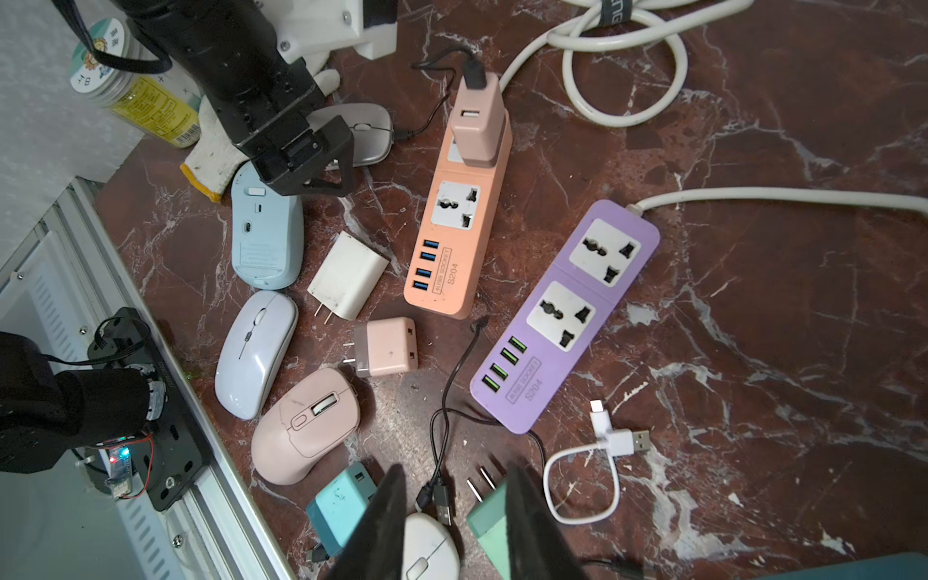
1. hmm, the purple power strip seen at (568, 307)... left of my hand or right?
right
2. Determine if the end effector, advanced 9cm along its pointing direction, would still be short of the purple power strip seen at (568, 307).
yes
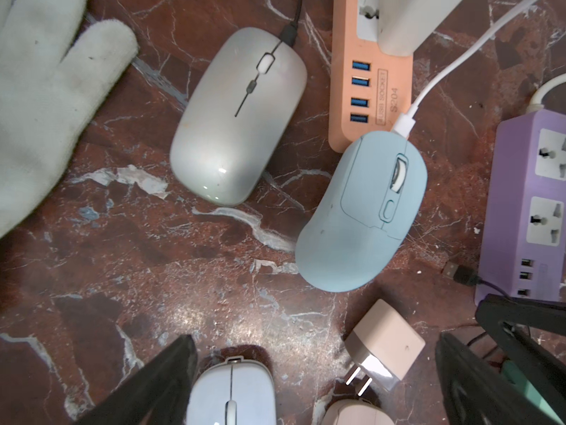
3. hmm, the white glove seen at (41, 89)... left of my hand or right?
left
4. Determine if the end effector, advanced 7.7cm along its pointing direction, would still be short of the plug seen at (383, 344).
no
